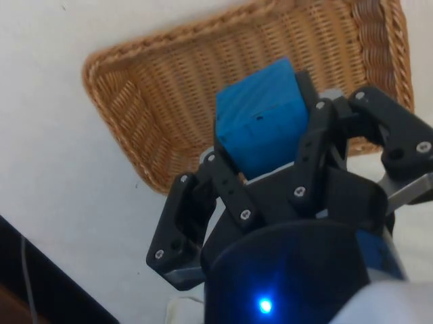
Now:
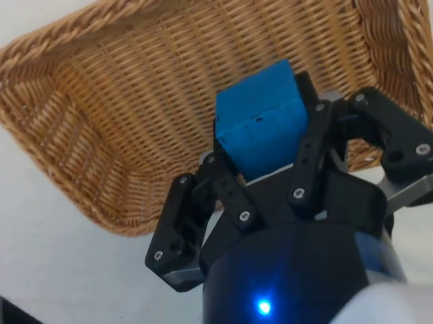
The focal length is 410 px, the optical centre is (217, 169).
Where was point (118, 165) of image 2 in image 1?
[164, 141]
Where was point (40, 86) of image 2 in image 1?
[120, 76]
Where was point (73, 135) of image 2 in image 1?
[138, 115]
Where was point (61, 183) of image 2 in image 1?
[128, 150]
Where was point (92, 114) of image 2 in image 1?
[152, 100]
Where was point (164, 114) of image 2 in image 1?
[208, 105]
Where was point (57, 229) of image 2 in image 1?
[101, 191]
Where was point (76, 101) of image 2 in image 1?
[141, 90]
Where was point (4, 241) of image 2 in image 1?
[54, 198]
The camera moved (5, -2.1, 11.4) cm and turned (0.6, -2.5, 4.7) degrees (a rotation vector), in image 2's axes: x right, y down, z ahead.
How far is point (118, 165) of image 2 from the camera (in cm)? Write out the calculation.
Match in image 1: (164, 141)
Lens distortion: small
Corrected for the turn = (164, 141) rotated by (-0.6, 2.5, -4.7) degrees = (180, 149)
Disparity in x = 180 - 118 = 62 px
Pixels from centre = 180 - 217 = -37 px
Depth = (focal length * move right - pixels from centre * move ahead) / disparity = (410 * 5 - (-37) * 11.4) / 62 = (2050 - (-421.8)) / 62 = 2471.8 / 62 = 39.9 cm
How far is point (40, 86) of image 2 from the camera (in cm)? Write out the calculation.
Match in image 1: (120, 76)
Lens distortion: small
Corrected for the turn = (120, 76) rotated by (-0.6, 2.5, -4.7) degrees = (132, 89)
Disparity in x = 132 - 40 = 92 px
Pixels from centre = 132 - 217 = -85 px
Depth = (focal length * move right - pixels from centre * move ahead) / disparity = (410 * 5 - (-85) * 11.4) / 92 = (2050 - (-969)) / 92 = 3019 / 92 = 32.8 cm
